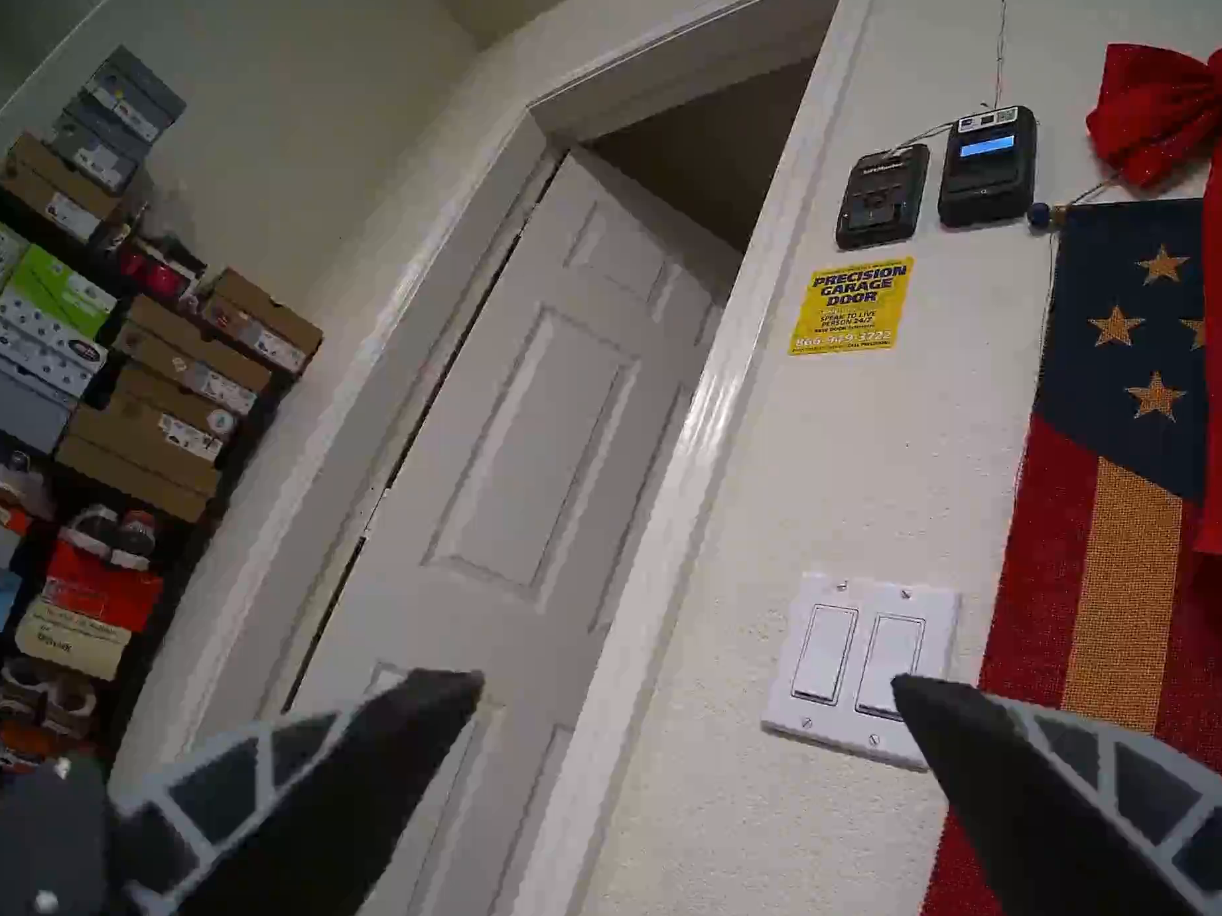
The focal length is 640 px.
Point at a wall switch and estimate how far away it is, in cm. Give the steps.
Pixel: (856, 630)
Edge pixels: (843, 750), (879, 582)
Span in pixels = √((879 - 843)² + (750 - 582)²) = 172 px
Real span ≈ 11.2 cm
Depth = focal length × real span / span in pixels = 640 × 11.2 / 172 = 41.7 cm
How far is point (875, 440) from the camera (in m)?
0.49
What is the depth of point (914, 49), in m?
0.70
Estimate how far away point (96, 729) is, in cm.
104.1
